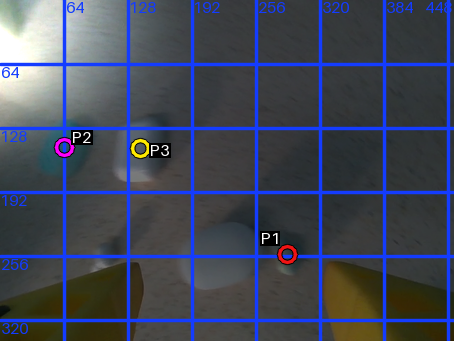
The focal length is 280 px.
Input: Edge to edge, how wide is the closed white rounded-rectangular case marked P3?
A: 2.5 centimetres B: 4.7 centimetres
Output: B
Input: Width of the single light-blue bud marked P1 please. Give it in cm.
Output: 1.9 centimetres.
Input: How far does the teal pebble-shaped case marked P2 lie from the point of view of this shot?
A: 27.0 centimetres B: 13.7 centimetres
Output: A
